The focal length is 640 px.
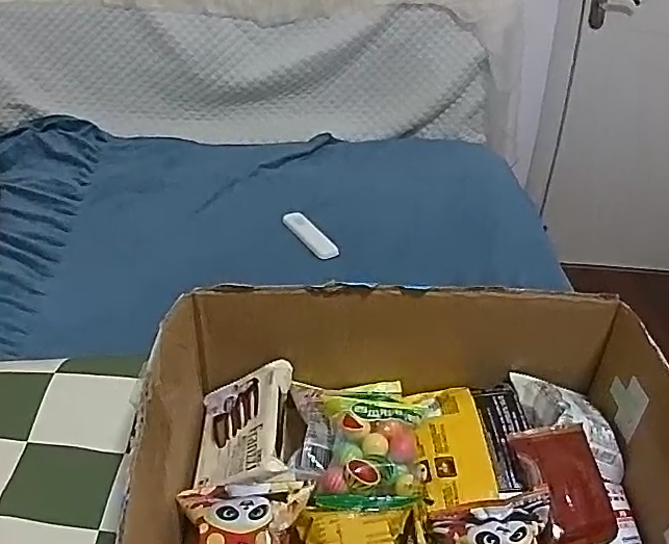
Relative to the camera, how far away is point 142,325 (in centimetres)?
101.8

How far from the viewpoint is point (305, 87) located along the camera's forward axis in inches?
59.93

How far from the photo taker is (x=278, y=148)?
1.506 metres

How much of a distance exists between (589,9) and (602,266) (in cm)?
87.9

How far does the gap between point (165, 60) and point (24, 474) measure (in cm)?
126.4

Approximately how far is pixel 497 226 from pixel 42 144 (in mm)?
1058

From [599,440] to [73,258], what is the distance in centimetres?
101.2

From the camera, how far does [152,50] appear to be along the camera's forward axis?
1431mm

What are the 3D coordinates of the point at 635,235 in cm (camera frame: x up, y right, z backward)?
(15.9, 100.4, -197.7)

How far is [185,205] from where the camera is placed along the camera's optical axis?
1304 mm

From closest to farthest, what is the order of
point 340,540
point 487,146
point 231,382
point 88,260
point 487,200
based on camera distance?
point 340,540 < point 231,382 < point 88,260 < point 487,200 < point 487,146

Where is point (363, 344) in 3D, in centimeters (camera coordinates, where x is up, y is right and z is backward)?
(-5.0, 2.0, -44.2)

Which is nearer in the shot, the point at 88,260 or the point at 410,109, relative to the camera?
the point at 88,260

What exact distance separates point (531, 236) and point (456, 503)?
1.011 meters

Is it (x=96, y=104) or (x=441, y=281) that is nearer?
(x=441, y=281)

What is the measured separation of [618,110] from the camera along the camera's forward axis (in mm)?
1705

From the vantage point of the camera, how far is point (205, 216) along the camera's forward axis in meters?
1.273

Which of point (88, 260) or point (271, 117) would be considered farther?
point (271, 117)

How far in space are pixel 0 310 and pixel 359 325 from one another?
836mm

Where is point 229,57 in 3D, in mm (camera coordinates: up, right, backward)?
(518, -232, -1459)

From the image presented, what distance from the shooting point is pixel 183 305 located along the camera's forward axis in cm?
40.6

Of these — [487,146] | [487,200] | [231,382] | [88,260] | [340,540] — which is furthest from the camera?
[487,146]

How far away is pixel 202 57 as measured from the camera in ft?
4.753
